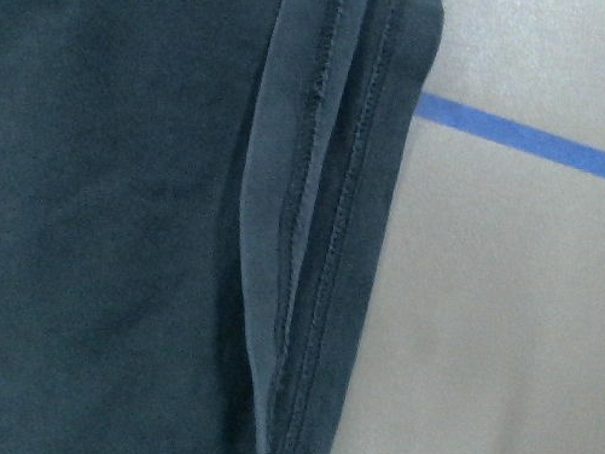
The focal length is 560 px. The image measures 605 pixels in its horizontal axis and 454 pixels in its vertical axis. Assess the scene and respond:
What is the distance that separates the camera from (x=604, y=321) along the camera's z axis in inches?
8.43

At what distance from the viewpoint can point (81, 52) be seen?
204mm

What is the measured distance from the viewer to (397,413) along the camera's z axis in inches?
8.21

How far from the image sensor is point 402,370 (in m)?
0.209

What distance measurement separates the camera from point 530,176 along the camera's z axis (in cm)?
21.5

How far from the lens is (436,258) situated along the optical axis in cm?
21.2

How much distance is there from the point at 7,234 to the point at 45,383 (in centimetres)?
5.5

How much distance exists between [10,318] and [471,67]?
19.5 centimetres

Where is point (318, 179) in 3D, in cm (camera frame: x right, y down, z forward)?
(0.6, -1.8, 20.4)

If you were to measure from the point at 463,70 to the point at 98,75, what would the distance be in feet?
0.452

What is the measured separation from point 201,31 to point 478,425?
180 mm

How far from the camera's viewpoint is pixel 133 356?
20.1 cm

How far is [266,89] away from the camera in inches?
8.05

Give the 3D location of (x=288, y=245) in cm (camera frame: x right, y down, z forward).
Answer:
(-0.5, 0.7, 20.4)

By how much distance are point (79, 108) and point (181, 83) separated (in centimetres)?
3.9

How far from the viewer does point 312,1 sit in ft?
0.674

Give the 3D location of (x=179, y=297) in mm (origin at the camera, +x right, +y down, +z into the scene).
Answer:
(-45, 26, 204)

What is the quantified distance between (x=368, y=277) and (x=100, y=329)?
9.9cm
